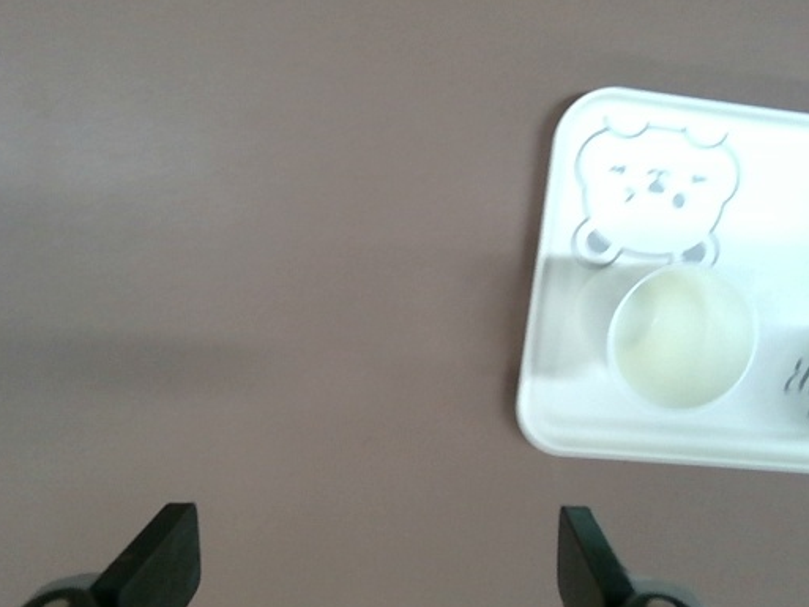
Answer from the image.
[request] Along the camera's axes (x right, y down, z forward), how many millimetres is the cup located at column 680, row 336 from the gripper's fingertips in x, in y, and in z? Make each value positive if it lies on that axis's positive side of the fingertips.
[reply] (171, -45, 207)
